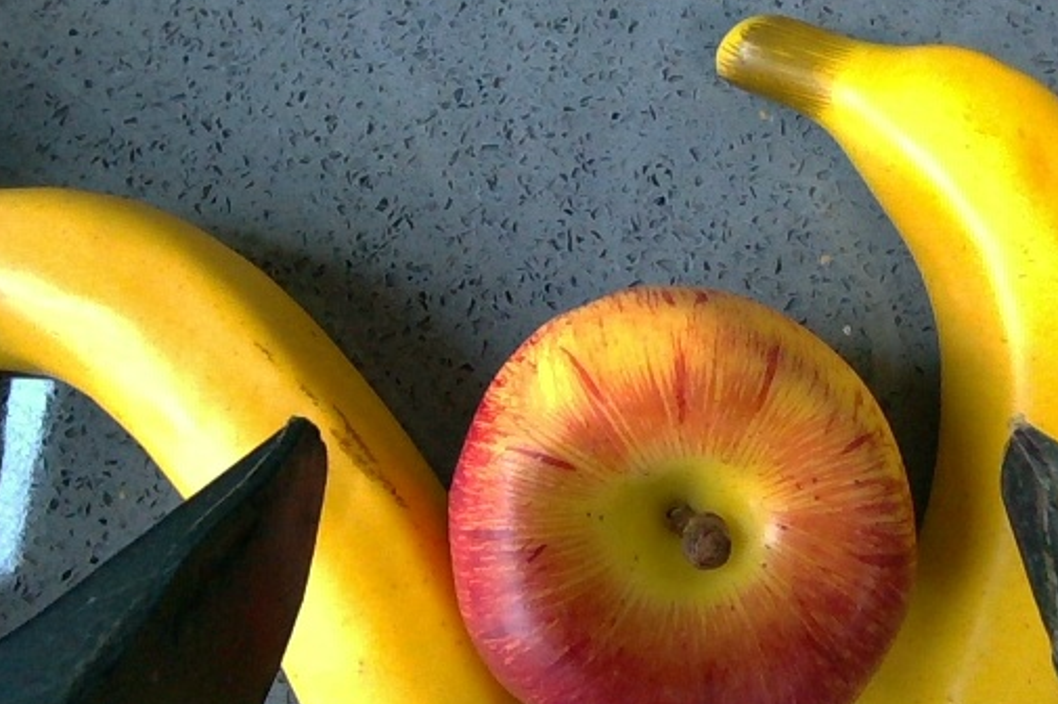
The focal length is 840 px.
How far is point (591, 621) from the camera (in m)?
0.111
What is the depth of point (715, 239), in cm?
18.8
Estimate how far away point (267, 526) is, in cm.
8.5
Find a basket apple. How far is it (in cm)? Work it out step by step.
Location: (686, 518)
Opposite edges: (451, 525), (914, 525)
Span in pixels = 914 - 451 = 463 px
True span ≈ 6.7 cm
Distance from the camera = focal length × true span / span in pixels = 840 × 6.7 / 463 = 12.2 cm
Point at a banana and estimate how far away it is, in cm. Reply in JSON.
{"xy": [1021, 221], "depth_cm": 15.4}
